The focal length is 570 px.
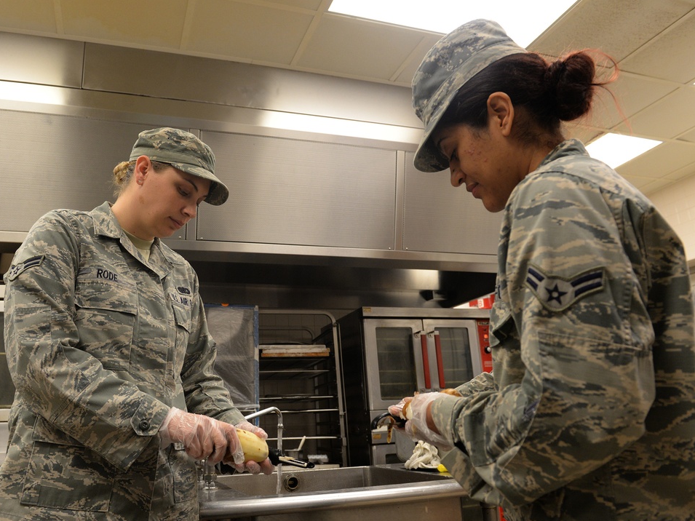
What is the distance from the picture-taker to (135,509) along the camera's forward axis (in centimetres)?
139

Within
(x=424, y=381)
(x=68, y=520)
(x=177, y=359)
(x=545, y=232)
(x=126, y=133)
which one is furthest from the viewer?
(x=424, y=381)

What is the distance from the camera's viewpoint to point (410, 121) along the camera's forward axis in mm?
3464

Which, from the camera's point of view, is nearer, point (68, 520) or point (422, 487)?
point (68, 520)

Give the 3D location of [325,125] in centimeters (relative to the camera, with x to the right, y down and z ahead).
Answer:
(-12, -77, 326)

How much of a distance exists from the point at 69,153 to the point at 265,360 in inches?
56.5

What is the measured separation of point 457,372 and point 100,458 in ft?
7.78

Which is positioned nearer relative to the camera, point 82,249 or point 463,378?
point 82,249

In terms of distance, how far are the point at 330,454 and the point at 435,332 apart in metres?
0.90

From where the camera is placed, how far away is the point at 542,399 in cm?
71

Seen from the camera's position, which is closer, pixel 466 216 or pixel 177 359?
pixel 177 359

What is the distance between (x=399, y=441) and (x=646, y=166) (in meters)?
3.65

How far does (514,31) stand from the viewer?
3107 millimetres

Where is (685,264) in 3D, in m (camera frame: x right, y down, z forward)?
(0.46, 0.01, 0.79)

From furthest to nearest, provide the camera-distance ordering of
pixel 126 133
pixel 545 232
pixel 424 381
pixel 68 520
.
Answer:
1. pixel 424 381
2. pixel 126 133
3. pixel 68 520
4. pixel 545 232

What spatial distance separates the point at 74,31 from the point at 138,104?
1.45 ft

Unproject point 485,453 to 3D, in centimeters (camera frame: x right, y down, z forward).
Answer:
(19, 27, 81)

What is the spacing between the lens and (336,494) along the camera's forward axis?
5.92 feet

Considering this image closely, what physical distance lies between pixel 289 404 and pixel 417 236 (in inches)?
47.5

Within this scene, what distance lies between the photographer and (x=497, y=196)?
106 centimetres

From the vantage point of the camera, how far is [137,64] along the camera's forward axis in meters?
2.95

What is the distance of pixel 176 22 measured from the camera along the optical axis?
9.13 feet

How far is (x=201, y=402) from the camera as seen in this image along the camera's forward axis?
1.81 meters
